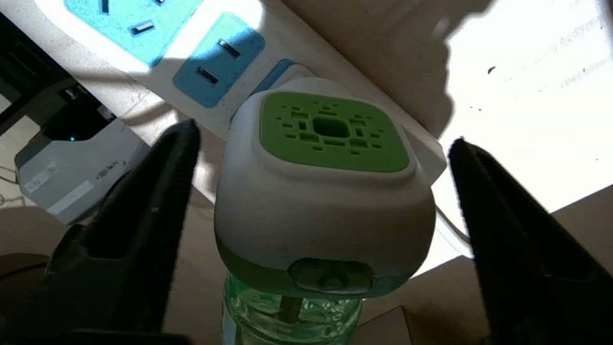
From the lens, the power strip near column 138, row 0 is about 13.3 cm away.
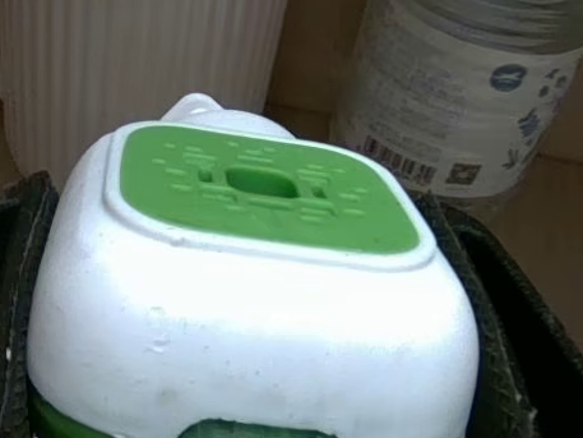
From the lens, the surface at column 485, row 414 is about 8.6 cm away.
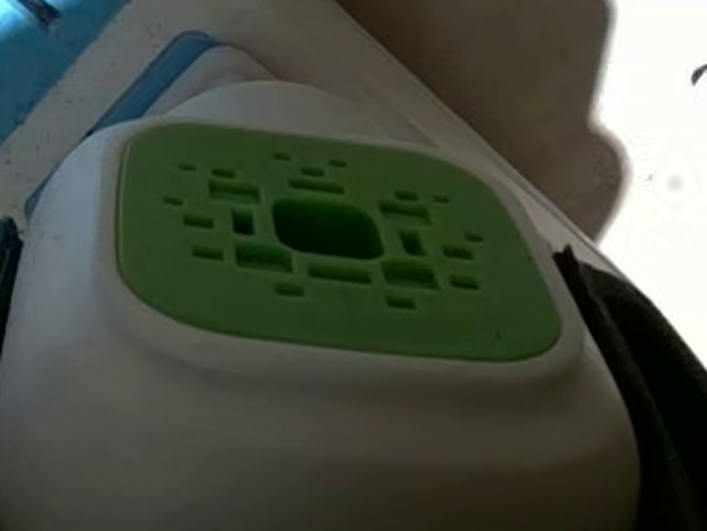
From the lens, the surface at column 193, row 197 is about 10.0 cm away.
